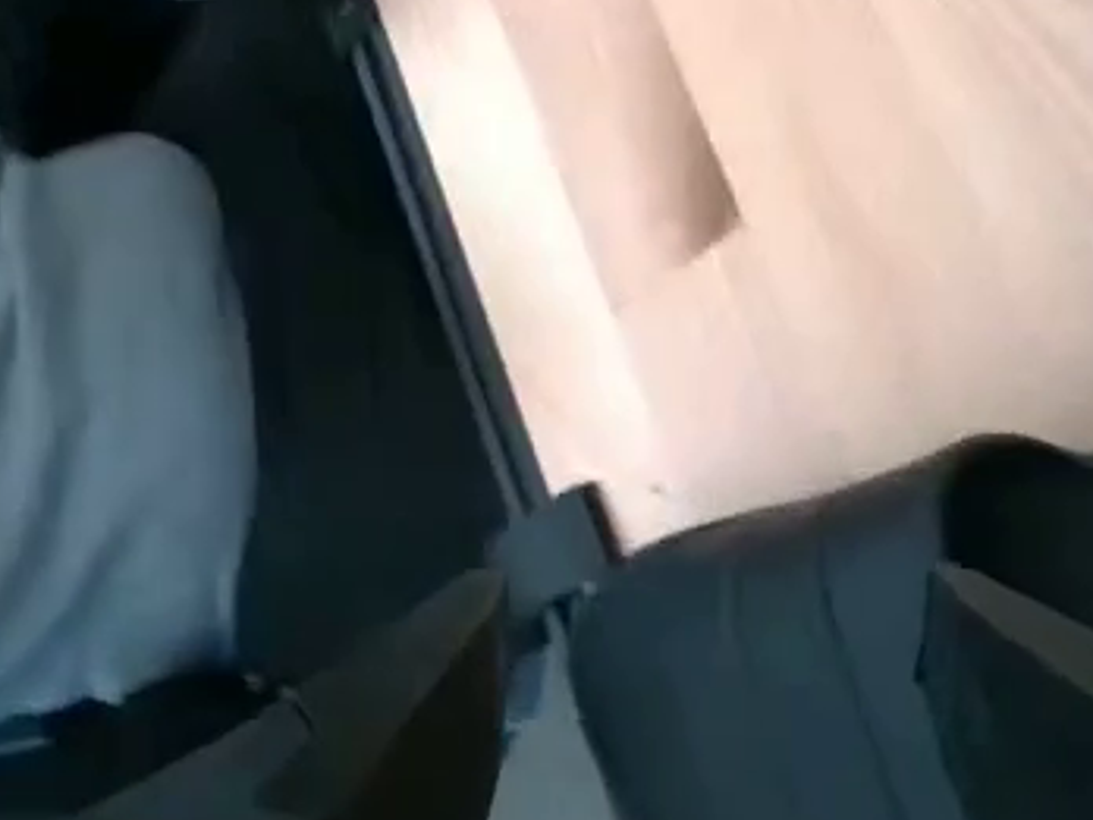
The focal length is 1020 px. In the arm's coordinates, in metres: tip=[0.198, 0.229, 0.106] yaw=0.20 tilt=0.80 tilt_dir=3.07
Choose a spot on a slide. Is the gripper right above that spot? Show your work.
Slide: at (767, 714)
Going straight down, the gripper lands at: (988, 504)
Offset right in the picture ≈ -0.032 m
Offset up in the picture ≈ -0.041 m
Picture right, in the arm's axes = (cos(yaw), sin(yaw)) = (cos(0.20), sin(0.20)) = (0.980, 0.199)
Picture up, in the arm's axes = (-sin(yaw), cos(yaw)) = (-0.199, 0.980)
Move = offset right × picture right + offset up × picture up = -0.032 × (0.980, 0.199) + (-0.041) × (-0.199, 0.980) = (-0.023, -0.047) m
New position = tip + move = (0.198, 0.229) + (-0.023, -0.047) = (0.175, 0.182) m
Length of the move = √((-0.023)² + (-0.047)²) = 0.052 m
Lined up (within 0.02 m)? 0.052 ≥ 0.02, so no
